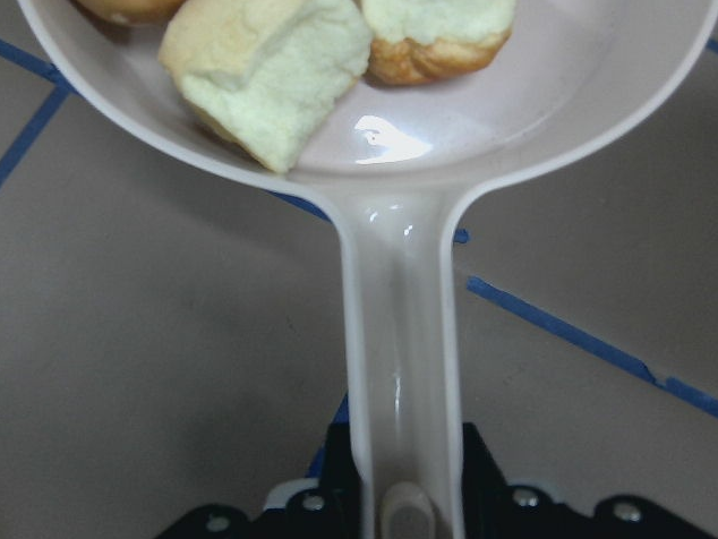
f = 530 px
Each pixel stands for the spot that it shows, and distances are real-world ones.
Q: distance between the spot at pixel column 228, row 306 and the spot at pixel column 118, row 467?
The real-world distance between the spot at pixel column 228, row 306 and the spot at pixel column 118, row 467 is approximately 3.8 inches.

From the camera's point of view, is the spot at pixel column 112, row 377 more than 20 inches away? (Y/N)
N.

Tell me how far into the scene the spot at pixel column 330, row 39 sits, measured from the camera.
The spot at pixel column 330, row 39 sits 6.8 inches from the camera.

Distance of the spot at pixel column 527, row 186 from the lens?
Looking through the camera, the spot at pixel column 527, row 186 is about 12.6 inches away.

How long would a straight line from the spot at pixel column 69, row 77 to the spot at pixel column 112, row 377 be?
The Euclidean distance from the spot at pixel column 69, row 77 to the spot at pixel column 112, row 377 measures 6.9 inches.

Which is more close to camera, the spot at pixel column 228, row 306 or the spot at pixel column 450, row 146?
Looking at the spot at pixel column 228, row 306 and the spot at pixel column 450, row 146, what sits nearer the lens is the spot at pixel column 450, row 146.

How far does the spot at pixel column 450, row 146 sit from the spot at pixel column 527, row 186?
The vector from the spot at pixel column 527, row 186 to the spot at pixel column 450, row 146 has a length of 5.9 inches.

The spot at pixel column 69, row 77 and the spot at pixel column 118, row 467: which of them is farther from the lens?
Out of the spot at pixel column 69, row 77 and the spot at pixel column 118, row 467, the one further from the camera is the spot at pixel column 118, row 467.

